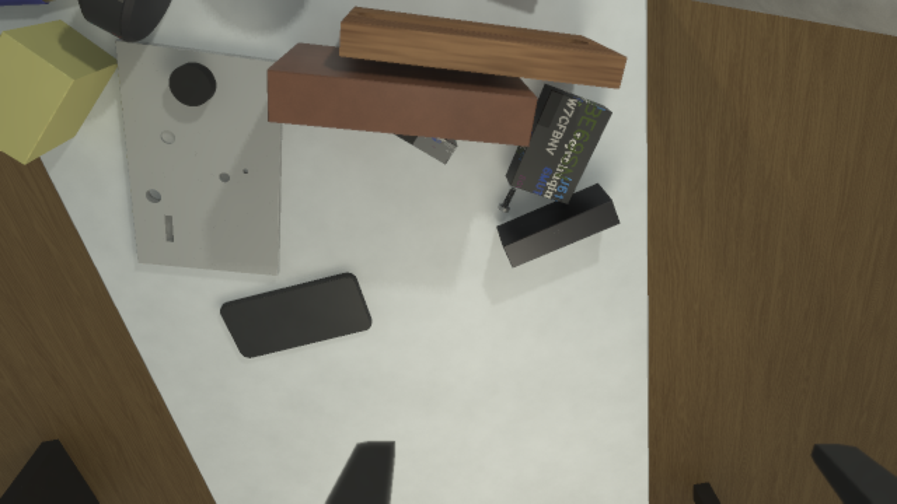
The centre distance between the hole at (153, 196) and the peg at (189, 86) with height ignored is 11 cm.
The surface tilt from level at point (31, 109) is 0°.
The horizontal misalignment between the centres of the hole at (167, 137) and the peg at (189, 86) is 6 cm.
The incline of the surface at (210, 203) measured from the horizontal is 0°.
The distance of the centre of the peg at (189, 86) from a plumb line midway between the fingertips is 22 cm.
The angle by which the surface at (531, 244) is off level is 1°.
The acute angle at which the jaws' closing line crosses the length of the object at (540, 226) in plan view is 25°.
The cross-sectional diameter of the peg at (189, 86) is 3 cm.
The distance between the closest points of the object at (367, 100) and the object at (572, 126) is 3 cm.
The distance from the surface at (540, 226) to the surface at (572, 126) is 9 cm.
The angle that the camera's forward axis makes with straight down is 27°.
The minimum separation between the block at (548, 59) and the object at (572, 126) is 2 cm.
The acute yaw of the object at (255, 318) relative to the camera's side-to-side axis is 14°.
